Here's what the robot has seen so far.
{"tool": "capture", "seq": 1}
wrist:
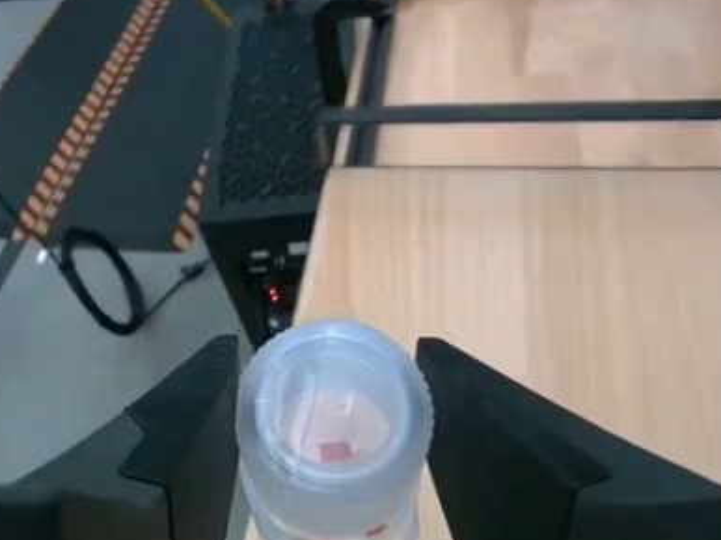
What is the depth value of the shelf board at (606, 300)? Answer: 23.2 cm.
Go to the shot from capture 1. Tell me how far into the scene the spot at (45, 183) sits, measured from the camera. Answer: 177.4 cm.
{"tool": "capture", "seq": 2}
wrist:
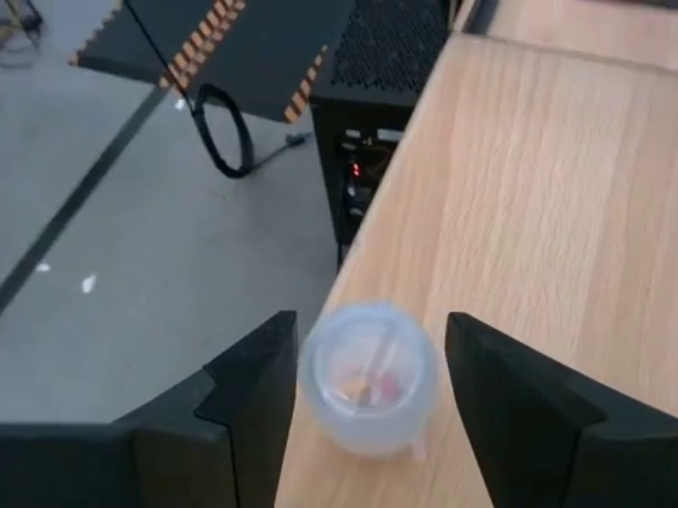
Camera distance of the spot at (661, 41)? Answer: 41.6 cm.
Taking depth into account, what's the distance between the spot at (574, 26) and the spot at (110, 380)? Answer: 122.5 cm.
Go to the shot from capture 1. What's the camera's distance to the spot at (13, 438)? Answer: 126.1 cm.
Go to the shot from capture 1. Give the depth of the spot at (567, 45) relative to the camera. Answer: 56.9 cm.
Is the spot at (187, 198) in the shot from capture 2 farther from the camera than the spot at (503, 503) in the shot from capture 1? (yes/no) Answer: Yes.
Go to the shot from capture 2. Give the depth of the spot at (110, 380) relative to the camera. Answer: 116.8 cm.
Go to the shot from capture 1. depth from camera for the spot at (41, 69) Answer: 218.8 cm.
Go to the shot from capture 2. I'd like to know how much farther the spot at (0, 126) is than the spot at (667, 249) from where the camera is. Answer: 149.4 cm.
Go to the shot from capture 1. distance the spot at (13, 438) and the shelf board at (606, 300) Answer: 139.7 cm.
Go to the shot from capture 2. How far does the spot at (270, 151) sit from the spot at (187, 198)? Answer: 30.4 cm.
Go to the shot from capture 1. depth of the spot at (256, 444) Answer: 8.9 cm.
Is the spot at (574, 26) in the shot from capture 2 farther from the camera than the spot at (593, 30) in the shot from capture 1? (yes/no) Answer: No.
